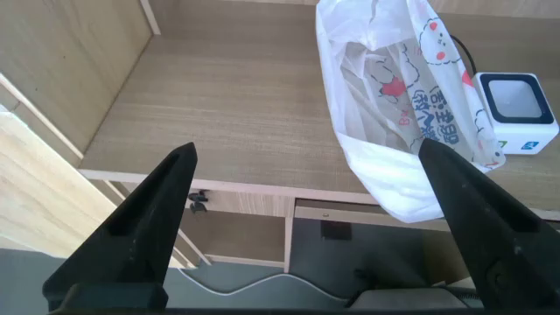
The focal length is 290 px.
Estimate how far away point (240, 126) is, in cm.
45.2
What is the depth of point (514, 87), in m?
0.420
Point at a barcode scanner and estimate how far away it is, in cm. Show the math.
Location: (516, 104)
Opposite edges: (499, 72), (536, 153)
Size in pixels = sqrt((536 - 499)^2 + (153 - 72)^2) = 89 px
Physical size: about 12.9 cm
Distance = focal length * physical size / size in pixels = 290 * 12.9 / 89 = 42.0 cm
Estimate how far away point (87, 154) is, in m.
0.422
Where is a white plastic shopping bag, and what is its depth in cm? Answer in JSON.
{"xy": [395, 104], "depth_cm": 47.1}
